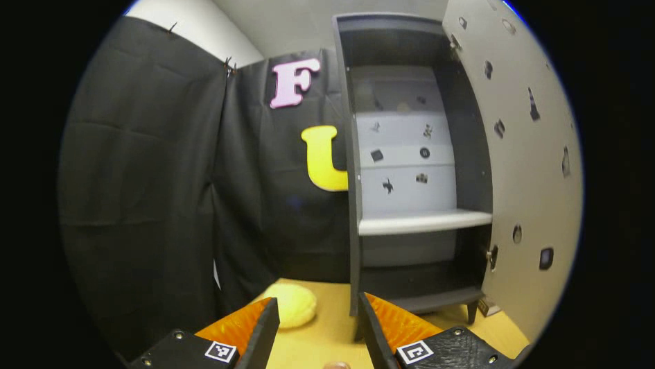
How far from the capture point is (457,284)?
0.498m

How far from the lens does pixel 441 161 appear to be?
73.6 centimetres

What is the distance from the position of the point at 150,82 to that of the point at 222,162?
0.703 meters

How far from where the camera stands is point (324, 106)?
1070 millimetres

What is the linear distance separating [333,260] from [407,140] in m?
0.679

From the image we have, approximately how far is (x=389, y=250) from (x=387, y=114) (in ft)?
1.899

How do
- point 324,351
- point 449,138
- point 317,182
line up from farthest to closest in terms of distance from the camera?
point 317,182 > point 449,138 > point 324,351

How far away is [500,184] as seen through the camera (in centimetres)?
40.5

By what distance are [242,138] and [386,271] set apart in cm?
105.0

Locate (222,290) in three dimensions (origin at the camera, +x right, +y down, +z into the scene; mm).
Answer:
(-597, 690, 1027)

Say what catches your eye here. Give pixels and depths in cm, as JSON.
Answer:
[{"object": "bench", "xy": [306, 354], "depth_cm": 43.1}]

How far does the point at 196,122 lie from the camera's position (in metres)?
1.090

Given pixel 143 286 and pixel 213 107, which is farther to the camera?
pixel 213 107

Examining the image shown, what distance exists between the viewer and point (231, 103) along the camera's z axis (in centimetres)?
124.5

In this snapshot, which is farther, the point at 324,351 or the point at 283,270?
the point at 283,270

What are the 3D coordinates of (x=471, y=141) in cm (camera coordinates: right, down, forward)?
(43.7, -15.1, 55.2)

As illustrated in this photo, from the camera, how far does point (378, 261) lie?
0.770 m

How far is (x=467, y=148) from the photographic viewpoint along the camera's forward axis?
59.0 centimetres
